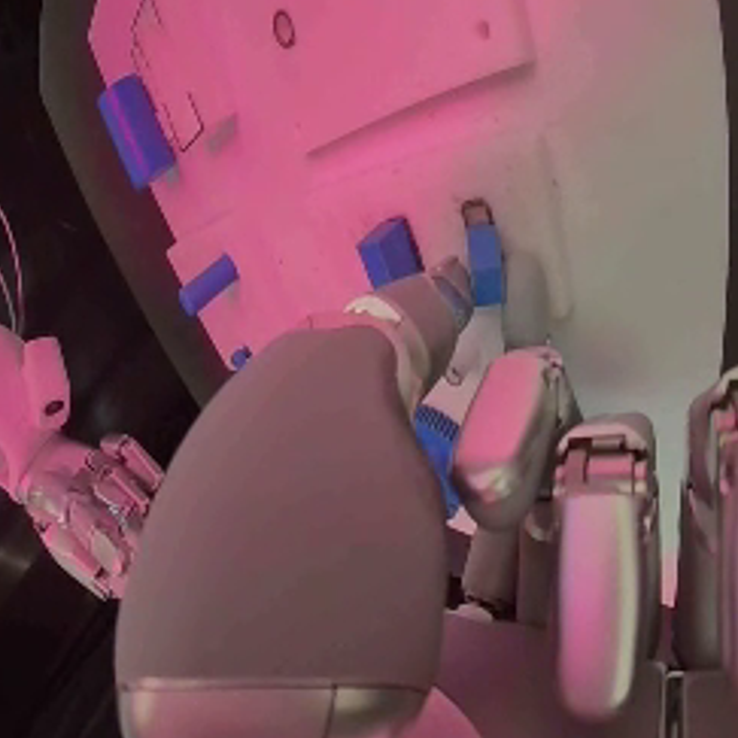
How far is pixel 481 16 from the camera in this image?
0.311 ft

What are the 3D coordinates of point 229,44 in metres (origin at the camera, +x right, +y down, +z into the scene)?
(-0.071, -0.122, 0.171)

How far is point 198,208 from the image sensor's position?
11.19 inches

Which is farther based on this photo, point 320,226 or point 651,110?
point 320,226

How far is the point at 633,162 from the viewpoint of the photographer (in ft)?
0.31

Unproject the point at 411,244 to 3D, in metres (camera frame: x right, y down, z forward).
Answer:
(0.016, -0.038, 0.155)

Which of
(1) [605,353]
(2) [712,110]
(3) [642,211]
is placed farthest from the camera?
(1) [605,353]

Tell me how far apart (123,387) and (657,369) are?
3.964 ft

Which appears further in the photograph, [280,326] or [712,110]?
[280,326]

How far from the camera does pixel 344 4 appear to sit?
0.12m

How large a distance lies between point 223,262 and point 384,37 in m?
0.17

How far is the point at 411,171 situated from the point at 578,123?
0.06 m

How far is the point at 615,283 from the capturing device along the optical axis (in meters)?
0.12

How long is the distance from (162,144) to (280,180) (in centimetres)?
11.6

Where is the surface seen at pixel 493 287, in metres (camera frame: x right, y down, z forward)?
(0.039, -0.021, 0.127)

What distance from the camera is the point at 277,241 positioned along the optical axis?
9.34 inches

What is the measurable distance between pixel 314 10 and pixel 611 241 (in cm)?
12.0

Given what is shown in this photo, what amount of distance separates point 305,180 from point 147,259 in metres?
0.36

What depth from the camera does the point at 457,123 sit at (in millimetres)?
125

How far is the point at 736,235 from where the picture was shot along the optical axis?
8.1cm

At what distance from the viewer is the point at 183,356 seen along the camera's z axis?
59.4cm

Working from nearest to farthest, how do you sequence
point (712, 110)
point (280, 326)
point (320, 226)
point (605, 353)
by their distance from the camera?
point (712, 110) < point (605, 353) < point (320, 226) < point (280, 326)

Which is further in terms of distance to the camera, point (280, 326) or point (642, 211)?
point (280, 326)
